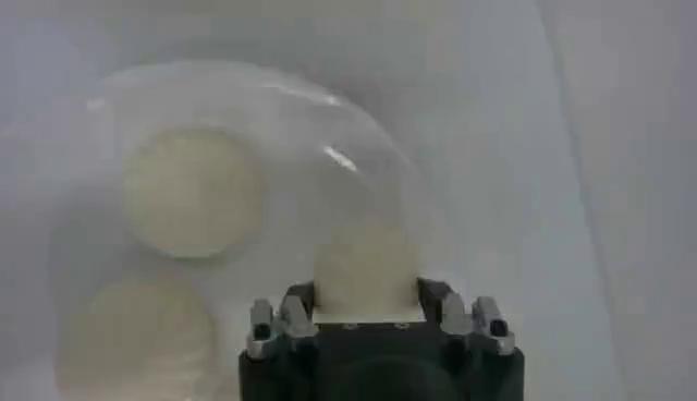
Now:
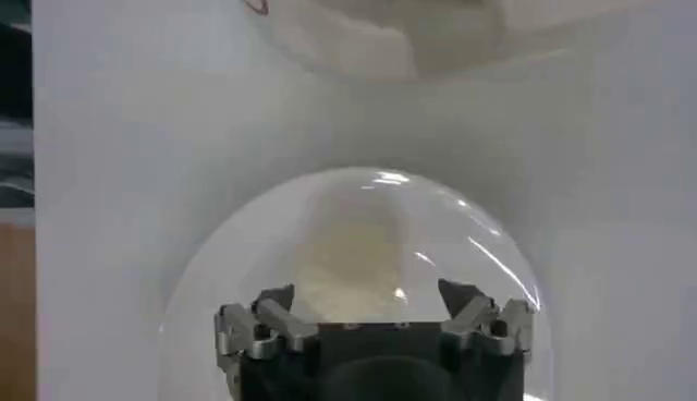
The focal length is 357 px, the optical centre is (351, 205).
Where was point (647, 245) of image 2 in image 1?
[515, 127]
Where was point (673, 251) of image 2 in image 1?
[538, 130]
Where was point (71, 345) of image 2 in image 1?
out of view
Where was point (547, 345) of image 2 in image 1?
[442, 240]
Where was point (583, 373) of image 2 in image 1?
[485, 267]
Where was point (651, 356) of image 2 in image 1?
[542, 236]
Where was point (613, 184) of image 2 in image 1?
[472, 70]
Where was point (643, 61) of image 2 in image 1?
out of view
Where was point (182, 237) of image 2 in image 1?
out of view
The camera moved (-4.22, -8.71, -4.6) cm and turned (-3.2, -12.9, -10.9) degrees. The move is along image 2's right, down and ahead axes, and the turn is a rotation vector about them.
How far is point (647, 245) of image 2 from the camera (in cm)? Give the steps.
In image 1: (515, 127)
Lens distortion: small
Corrected for the turn = (515, 127) rotated by (3.2, 12.9, 10.9) degrees = (645, 139)
Parallax in y = 139 − 245 = -106 px
Pixels from centre = 139 − 205 = -66 px
Depth = (focal length × move down − pixels from centre × move ahead) / parallax = (357 × (-8.71) − (-66) × (-4.6)) / (-106) = (-3109.47 − 303.6) / (-106) = -3413.07 / (-106) = 32.2 cm
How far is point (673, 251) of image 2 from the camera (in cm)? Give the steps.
In image 1: (538, 130)
Lens distortion: small
Corrected for the turn = (538, 130) rotated by (3.2, 12.9, 10.9) degrees = (675, 146)
Parallax in y = 146 − 251 = -105 px
Pixels from centre = 146 − 205 = -59 px
Depth = (focal length × move down − pixels from centre × move ahead) / parallax = (357 × (-8.71) − (-59) × (-4.6)) / (-105) = (-3109.47 − 271.4) / (-105) = -3380.87 / (-105) = 32.2 cm
